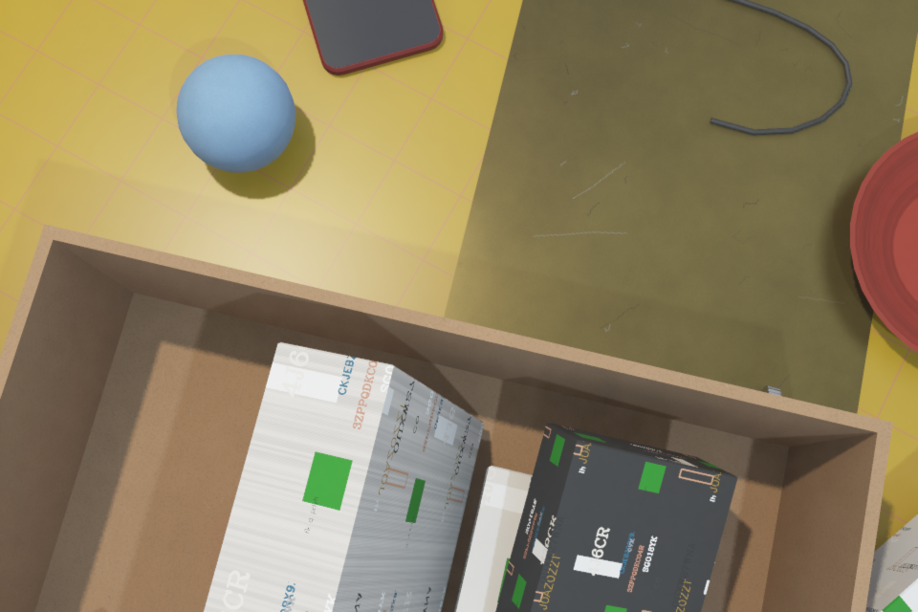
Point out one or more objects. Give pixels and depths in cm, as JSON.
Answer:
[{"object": "ball", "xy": [235, 113], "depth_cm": 52.5}]

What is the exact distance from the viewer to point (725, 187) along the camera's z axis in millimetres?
584

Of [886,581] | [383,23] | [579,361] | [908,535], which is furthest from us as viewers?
[383,23]

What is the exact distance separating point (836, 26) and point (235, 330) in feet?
1.356

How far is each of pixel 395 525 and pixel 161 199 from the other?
0.893ft

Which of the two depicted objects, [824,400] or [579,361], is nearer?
[579,361]

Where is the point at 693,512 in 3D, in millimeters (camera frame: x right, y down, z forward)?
(111, 98, 459)

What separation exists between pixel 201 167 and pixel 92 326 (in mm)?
123

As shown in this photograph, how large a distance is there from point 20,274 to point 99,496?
141 mm

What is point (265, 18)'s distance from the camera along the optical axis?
0.605 meters

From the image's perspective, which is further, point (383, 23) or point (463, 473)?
point (383, 23)

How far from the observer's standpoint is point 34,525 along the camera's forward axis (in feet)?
1.655

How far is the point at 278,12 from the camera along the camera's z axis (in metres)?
0.606

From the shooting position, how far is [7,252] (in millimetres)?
574

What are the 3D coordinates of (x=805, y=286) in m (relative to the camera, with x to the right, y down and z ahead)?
(0.205, -0.012, 0.573)

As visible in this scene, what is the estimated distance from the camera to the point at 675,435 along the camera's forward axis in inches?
21.72

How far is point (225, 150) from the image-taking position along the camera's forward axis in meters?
0.535

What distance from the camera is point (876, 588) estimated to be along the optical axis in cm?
49.3
